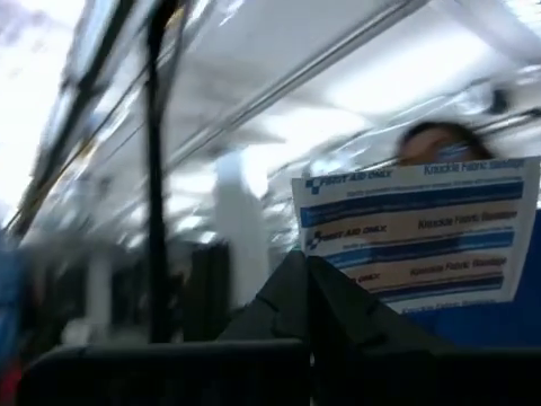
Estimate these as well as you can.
(1) Where along the depth axis is the striped packet near (422, 230), counting from the camera in feet? Tell me briefly.
Solution: About 0.5 ft.
(2) Where along the depth axis is pixel (230, 182), counting from the camera in feet? Tell me briefly.
Solution: About 11.5 ft.
(3) Where along the depth axis is pixel (122, 263), counting from the camera in feet? Tell me briefly.
Solution: About 13.9 ft.
